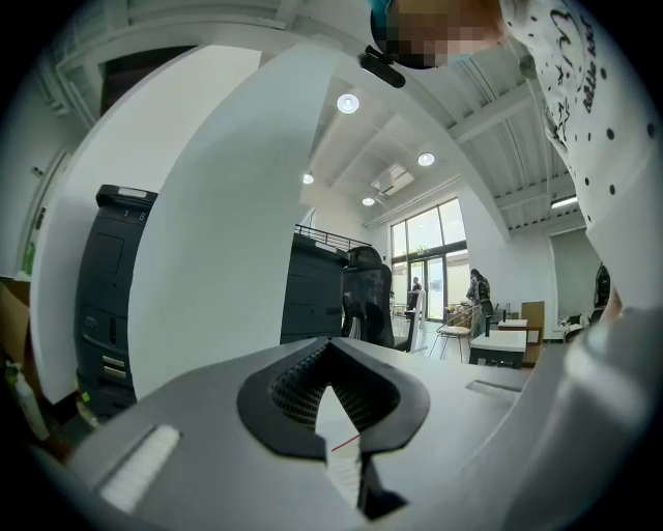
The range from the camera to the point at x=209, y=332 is 0.15 m.
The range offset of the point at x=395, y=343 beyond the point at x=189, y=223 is 0.78 m.
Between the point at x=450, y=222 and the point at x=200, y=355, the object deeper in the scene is the point at x=450, y=222.
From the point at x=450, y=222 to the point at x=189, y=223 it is 6.19 m.
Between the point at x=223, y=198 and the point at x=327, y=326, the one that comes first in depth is the point at x=223, y=198.
